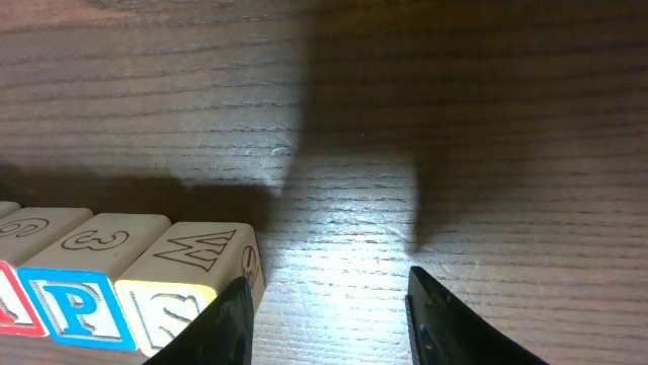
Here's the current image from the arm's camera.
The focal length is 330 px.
Forward distance along the approach axis, fingertips to the wooden cube at pixel (32,228)? Answer in mm. About 16 millimetres
how much do i slide the jaws over and up or down so they're lined up on the wooden cube at pixel (32,228)
Answer in mm. 92 millimetres to the left, 14 millimetres up
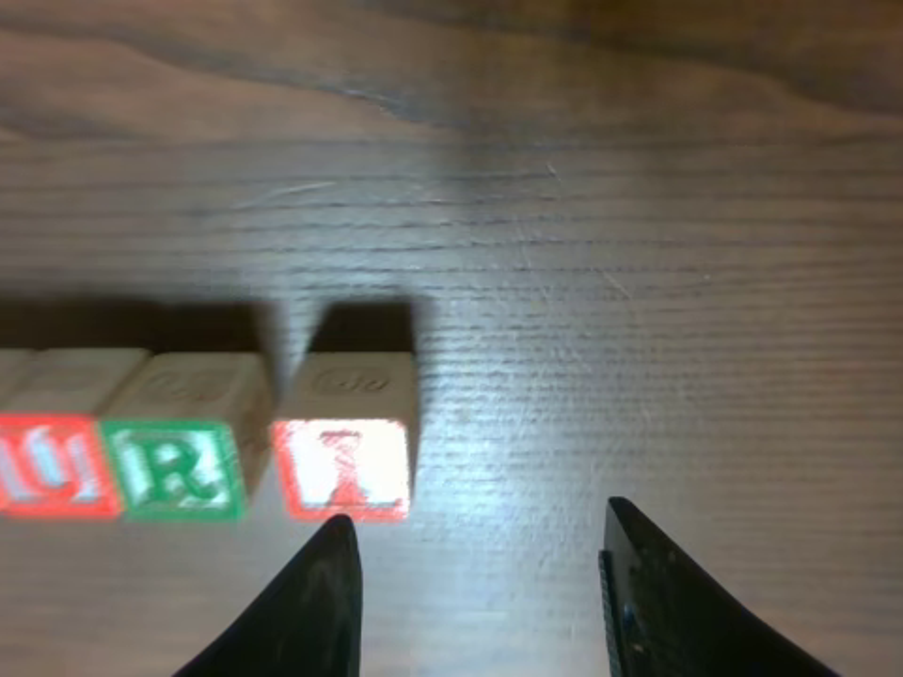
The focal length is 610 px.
Forward distance along the approach axis, fingertips to the block at pixel (189,414)? Answer in mm. About 45 millimetres
